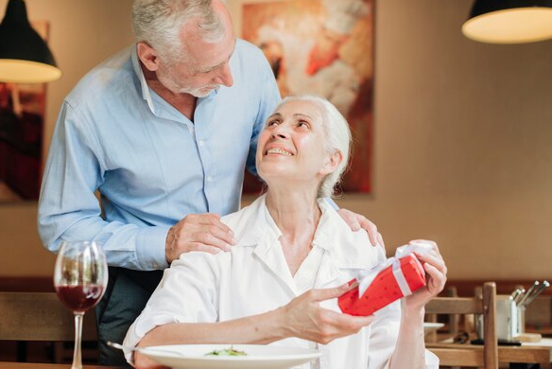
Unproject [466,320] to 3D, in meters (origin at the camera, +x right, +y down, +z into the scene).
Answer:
(1.08, 0.77, 4.36)

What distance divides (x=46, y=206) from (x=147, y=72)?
0.50 m

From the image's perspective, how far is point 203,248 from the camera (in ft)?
6.71

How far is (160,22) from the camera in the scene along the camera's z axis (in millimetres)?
2140

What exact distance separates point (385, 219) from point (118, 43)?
115 inches

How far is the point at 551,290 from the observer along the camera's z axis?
5.89 m

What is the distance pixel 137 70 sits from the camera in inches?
89.4

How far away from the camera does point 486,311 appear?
266cm

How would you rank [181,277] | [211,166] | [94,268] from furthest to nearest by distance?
[211,166] → [181,277] → [94,268]

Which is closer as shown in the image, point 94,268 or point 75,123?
point 94,268

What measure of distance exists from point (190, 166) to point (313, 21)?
177 inches

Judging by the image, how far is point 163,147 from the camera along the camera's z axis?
227cm

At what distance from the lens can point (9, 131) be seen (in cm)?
710

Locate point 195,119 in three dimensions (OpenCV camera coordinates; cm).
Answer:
(-24, -19, 230)

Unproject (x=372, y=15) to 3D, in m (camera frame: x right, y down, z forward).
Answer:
(0.82, -1.42, 6.46)

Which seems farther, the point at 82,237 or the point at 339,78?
the point at 339,78

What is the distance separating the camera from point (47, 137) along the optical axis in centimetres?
708

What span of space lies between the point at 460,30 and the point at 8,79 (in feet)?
11.6

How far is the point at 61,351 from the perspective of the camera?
6195 mm

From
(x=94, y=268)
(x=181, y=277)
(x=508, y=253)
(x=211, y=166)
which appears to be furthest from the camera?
(x=508, y=253)

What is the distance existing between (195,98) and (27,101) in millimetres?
5210

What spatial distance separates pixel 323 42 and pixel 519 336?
3525mm

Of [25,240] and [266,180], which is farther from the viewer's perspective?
[25,240]
